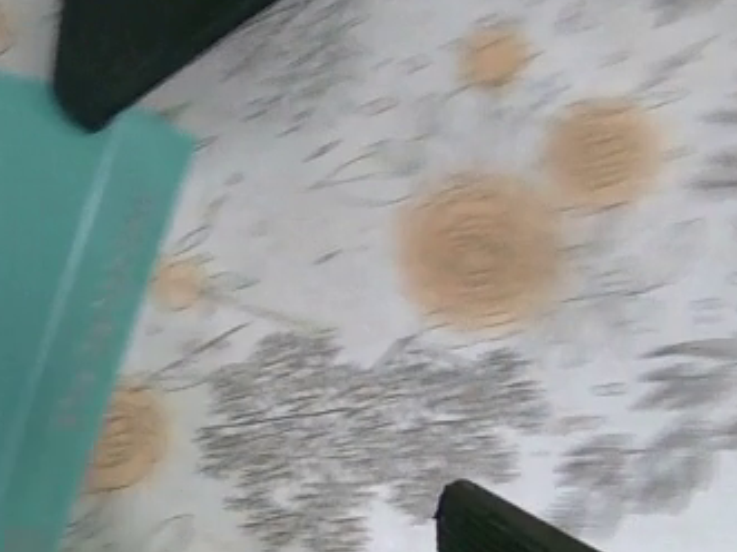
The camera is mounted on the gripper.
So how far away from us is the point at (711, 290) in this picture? About 26.6 centimeters.
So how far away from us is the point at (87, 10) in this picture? About 18.5 centimeters.
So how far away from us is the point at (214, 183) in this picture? About 25.1 centimeters.
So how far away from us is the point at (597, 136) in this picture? About 27.1 centimeters.
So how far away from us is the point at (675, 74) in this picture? About 27.8 centimeters.
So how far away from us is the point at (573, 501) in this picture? About 24.7 centimeters.
